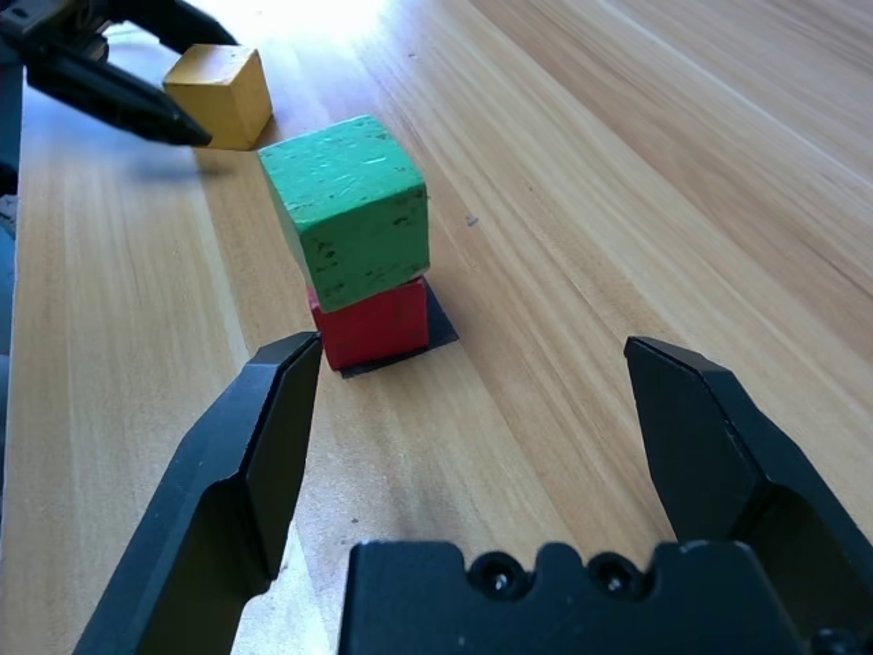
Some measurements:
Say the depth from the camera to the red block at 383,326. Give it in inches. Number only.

7.8

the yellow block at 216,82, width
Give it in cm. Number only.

5.3

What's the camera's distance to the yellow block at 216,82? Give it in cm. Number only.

27.1

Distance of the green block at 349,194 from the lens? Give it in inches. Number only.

6.0

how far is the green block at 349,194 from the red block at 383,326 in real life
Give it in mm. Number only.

60

